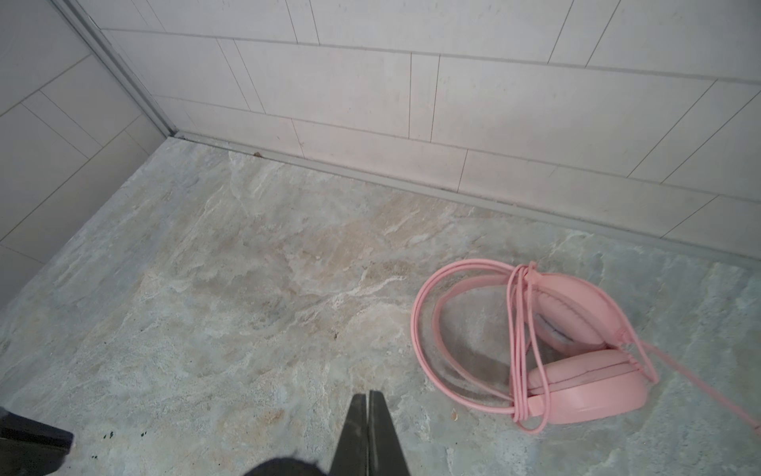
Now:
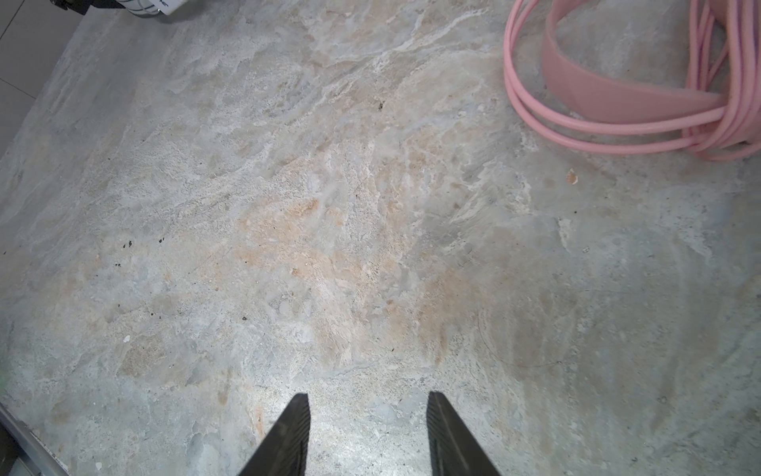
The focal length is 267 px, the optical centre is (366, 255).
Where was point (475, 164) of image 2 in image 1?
[396, 395]
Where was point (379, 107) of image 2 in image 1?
[334, 337]
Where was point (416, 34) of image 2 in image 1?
[362, 284]
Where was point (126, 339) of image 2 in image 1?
out of view
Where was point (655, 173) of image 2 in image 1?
[499, 418]
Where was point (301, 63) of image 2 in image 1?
[281, 288]
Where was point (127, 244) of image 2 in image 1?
[108, 435]
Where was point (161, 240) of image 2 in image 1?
[143, 434]
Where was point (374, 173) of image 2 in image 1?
[327, 393]
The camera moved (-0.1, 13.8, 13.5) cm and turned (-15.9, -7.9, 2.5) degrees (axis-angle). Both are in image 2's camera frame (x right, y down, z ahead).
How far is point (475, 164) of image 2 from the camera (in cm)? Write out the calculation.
Same point in image 1: (396, 395)
Lens distortion: small, but non-square pixels can throw off triangulation
Estimated depth ≈ 22.9 cm
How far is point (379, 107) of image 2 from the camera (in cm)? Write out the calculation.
Same point in image 1: (334, 337)
Lens distortion: small, but non-square pixels can throw off triangulation
Estimated depth ≈ 26.7 cm
